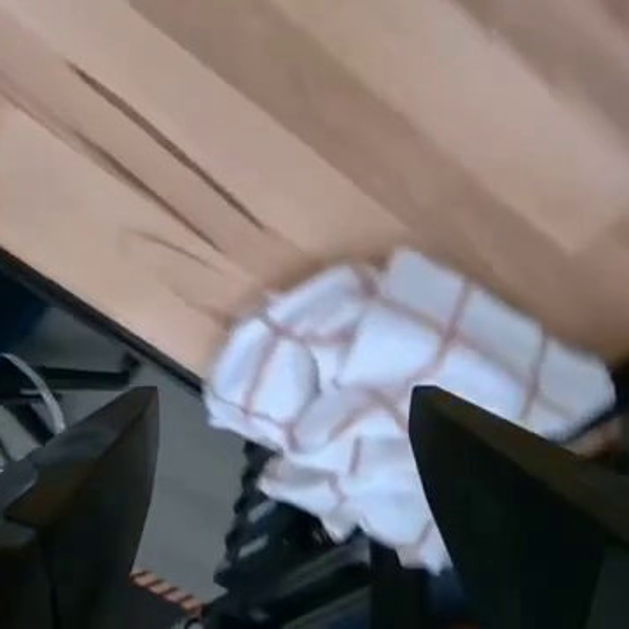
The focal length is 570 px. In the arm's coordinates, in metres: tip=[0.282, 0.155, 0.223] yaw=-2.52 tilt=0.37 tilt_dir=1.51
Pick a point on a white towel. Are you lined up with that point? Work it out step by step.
White towel: pixel (374, 331)
Where the gripper would land: (364, 89)
Offset right in the image ≈ 0.025 m
Offset up in the image ≈ -0.125 m
Image right, in the arm's axes = (cos(yaw), sin(yaw)) = (cos(-2.52), sin(-2.52)) = (-0.813, -0.582)
Image up, in the arm's axes = (-sin(yaw), cos(yaw)) = (0.582, -0.813)
Move = offset right * image right + offset up * image up = 0.025 * (-0.813, -0.582) + (-0.125) * (0.582, -0.813) = (-0.093, 0.087) m
Goal = tip + move = (0.282, 0.155) + (-0.093, 0.087) = (0.189, 0.242) m
Length of the move = sqrt((-0.093)^2 + 0.087^2) = 0.127 m
Lined up (within 0.02 m)? 0.127 >= 0.02, so no
